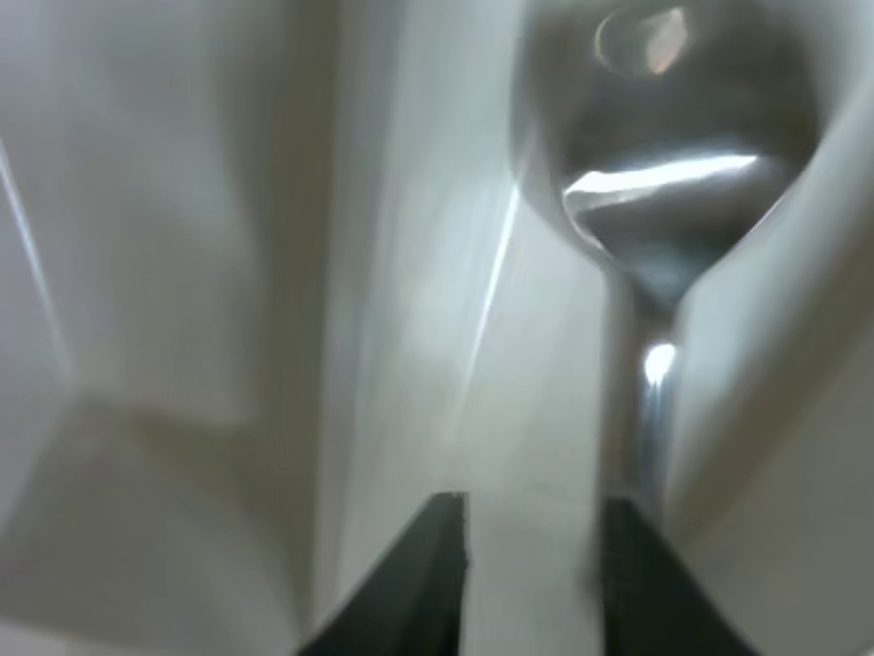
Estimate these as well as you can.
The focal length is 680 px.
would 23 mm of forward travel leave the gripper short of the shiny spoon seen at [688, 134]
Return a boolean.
true
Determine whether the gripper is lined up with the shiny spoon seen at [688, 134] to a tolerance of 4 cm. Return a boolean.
false
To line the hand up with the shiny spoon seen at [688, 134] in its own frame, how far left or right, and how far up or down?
27 mm to the right; 46 mm up
